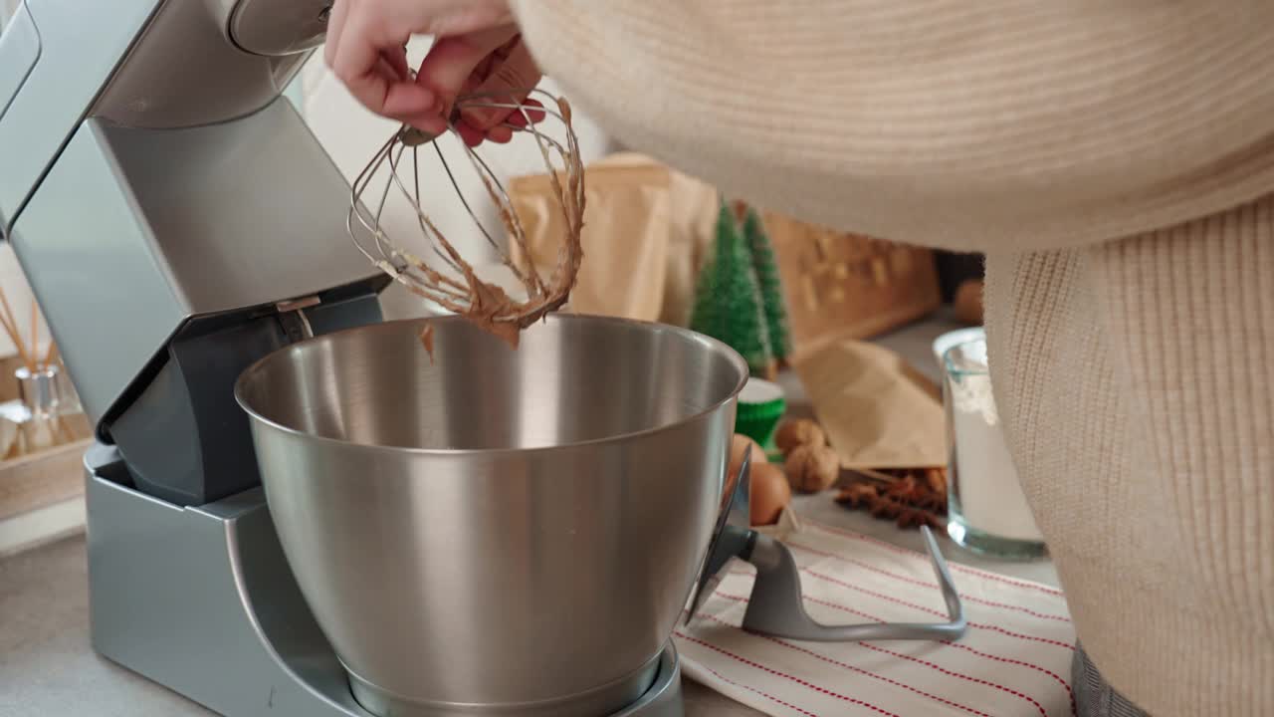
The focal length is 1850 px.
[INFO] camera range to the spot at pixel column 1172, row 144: 60.7 centimeters
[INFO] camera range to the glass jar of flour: 103.0 centimeters
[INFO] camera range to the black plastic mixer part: 83.8 centimeters
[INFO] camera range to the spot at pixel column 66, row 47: 81.9 centimeters
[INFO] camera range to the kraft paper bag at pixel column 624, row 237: 132.4 centimeters
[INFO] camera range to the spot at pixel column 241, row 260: 83.7 centimeters
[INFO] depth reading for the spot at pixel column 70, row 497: 107.1 centimeters
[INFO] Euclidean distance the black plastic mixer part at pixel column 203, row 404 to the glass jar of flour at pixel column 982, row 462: 43.6 centimeters
